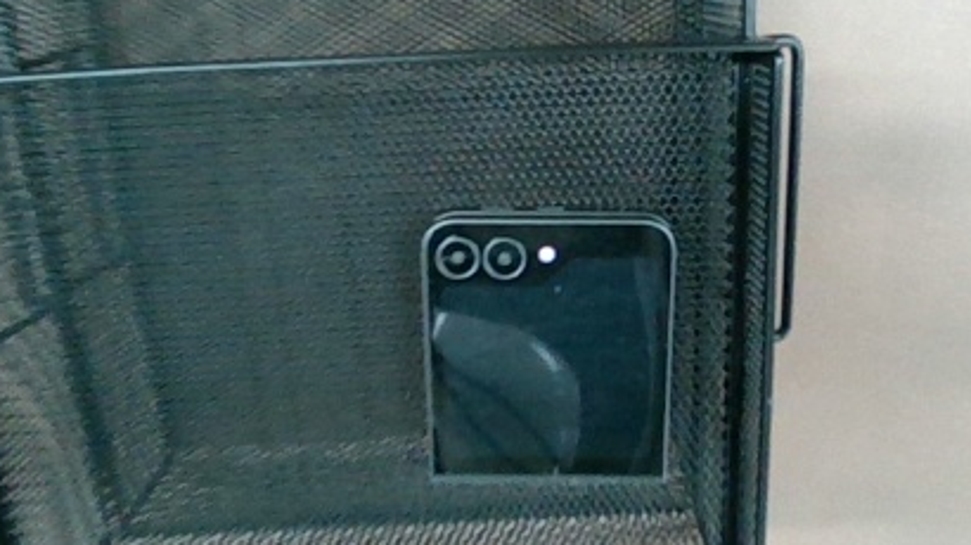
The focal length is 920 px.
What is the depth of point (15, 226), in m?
0.309
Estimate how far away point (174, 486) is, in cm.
40.9
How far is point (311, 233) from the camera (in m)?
0.394
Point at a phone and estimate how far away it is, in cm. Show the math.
Position in the image: (550, 306)
Edges: (428, 343), (672, 346)
Span in pixels = √((672 - 428)² + (346 - 343)²) = 244 px
True span ≈ 7.2 cm
Distance = focal length · true span / span in pixels = 920 · 7.2 / 244 = 27.1 cm
